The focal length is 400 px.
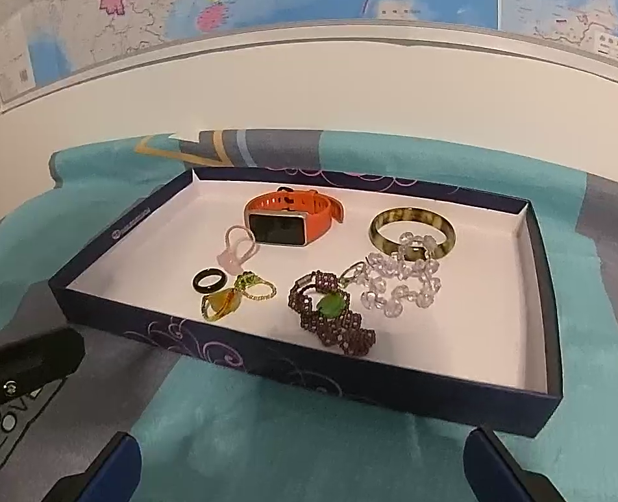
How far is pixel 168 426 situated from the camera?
0.547 ft

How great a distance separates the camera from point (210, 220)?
1.081 feet

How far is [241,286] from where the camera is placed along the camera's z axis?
0.812 ft

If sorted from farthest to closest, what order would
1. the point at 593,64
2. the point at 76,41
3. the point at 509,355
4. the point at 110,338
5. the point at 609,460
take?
the point at 76,41
the point at 593,64
the point at 110,338
the point at 509,355
the point at 609,460

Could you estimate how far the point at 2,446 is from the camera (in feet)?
0.498

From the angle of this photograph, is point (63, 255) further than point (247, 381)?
Yes

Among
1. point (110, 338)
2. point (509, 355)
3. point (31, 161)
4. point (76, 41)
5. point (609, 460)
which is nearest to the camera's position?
point (609, 460)

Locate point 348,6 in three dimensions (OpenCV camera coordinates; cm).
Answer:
(3.6, -23.0, 31.9)

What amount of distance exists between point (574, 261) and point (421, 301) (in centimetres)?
13.7

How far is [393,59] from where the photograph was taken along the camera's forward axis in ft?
1.091

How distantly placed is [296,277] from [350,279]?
0.035 m

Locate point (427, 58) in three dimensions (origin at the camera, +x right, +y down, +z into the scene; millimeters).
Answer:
(105, -178, 320)

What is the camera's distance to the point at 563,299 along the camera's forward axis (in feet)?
0.726

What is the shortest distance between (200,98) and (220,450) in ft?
1.260

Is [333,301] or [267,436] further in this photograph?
[333,301]

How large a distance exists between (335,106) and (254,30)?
0.117m

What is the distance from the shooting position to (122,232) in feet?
0.951

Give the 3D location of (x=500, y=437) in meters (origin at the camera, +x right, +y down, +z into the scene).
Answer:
(0.087, 0.079, 0.147)

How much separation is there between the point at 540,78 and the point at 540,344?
0.246m

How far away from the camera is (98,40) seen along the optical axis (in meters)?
0.419

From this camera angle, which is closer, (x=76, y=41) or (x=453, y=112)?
(x=453, y=112)

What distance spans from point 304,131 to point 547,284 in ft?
0.901

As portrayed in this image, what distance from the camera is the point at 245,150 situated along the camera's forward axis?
41.2cm
